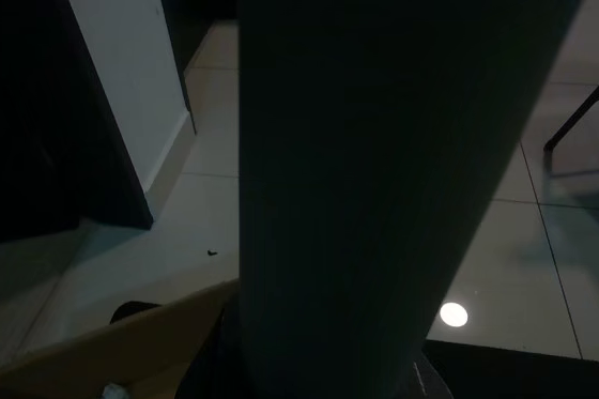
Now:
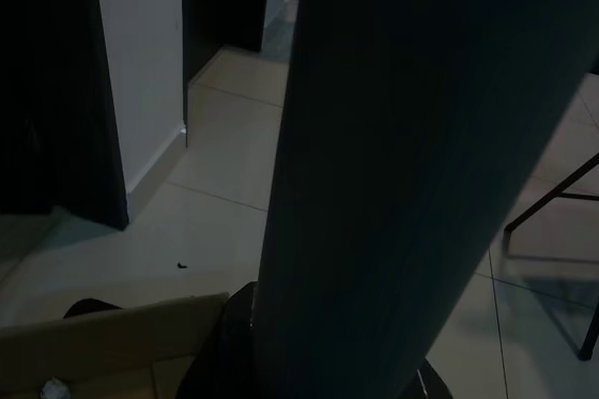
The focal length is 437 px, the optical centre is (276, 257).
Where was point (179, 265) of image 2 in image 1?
[209, 253]
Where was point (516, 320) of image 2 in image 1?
[570, 242]
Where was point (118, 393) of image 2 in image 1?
[173, 386]
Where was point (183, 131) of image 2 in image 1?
[188, 118]
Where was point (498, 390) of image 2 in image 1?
[562, 320]
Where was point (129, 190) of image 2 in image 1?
[147, 189]
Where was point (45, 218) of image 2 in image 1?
[75, 232]
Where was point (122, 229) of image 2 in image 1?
[148, 228]
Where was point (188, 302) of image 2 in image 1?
[220, 288]
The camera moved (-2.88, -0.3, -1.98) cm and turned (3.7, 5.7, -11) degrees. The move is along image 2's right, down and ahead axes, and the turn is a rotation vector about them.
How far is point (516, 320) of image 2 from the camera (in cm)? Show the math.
In image 1: (570, 242)
Lens distortion: small
Without the rotation = (570, 242) rotated by (-3.7, -5.7, 11) degrees = (507, 319)
Disparity in x = 507 - 516 = -9 px, too small to triangulate
Estimated depth ≈ 101.3 cm
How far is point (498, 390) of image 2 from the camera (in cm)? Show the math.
In image 1: (562, 320)
Lens distortion: small
Without the rotation = (562, 320) rotated by (-3.7, -5.7, 11) degrees = (489, 392)
Disparity in x = 489 - 498 = -9 px, too small to triangulate
Estimated depth ≈ 88.4 cm
